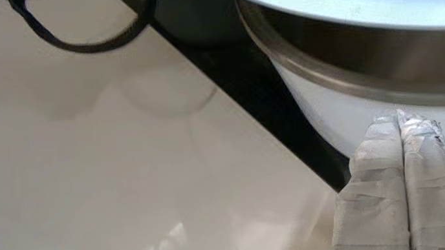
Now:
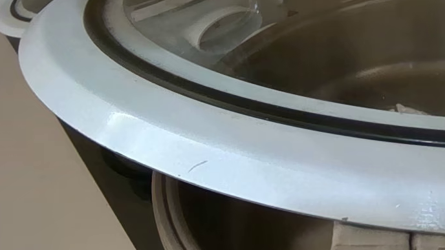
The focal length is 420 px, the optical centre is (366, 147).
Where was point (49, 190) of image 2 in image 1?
[129, 54]
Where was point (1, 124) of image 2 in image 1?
[65, 6]
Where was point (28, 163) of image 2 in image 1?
[103, 35]
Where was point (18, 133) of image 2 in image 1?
[83, 12]
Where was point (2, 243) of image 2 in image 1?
[106, 97]
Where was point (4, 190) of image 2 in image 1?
[91, 59]
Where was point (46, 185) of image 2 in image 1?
[126, 50]
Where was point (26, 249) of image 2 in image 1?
[128, 99]
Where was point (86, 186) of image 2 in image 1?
[160, 46]
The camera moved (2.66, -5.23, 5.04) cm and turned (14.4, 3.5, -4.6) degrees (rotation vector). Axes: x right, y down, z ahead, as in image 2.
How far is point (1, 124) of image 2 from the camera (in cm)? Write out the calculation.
In image 1: (65, 6)
Lens distortion: small
With the camera's turn undone = (65, 6) rotated by (-14.4, -3.5, 4.6) degrees = (52, 89)
Disparity in x = 52 - 1 = 51 px
Pixels from centre = 52 - 366 = -314 px
Depth = (focal length * move right - pixels from centre * move ahead) / disparity = (420 * 2.66 - (-314) * 5.04) / 51 = (1117.2 - (-1582.56)) / 51 = 2699.76 / 51 = 52.9 cm
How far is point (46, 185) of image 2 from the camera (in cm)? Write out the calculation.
In image 1: (126, 50)
Lens distortion: small
With the camera's turn undone = (126, 50) rotated by (-14.4, -3.5, 4.6) degrees = (104, 136)
Disparity in x = 104 - 46 = 58 px
Pixels from centre = 104 - 366 = -262 px
Depth = (focal length * move right - pixels from centre * move ahead) / disparity = (420 * 2.66 - (-262) * 5.04) / 58 = (1117.2 - (-1320.48)) / 58 = 2437.68 / 58 = 42.0 cm
